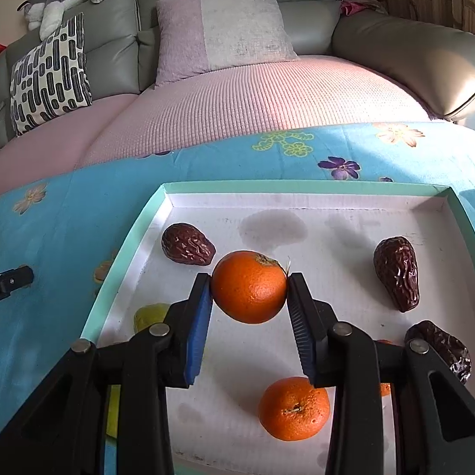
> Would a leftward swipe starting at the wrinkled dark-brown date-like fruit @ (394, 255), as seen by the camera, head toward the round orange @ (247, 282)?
yes
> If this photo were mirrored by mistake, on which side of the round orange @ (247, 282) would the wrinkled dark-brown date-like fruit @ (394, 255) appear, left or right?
left
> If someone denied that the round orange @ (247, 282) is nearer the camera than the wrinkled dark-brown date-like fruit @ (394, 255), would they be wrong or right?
wrong
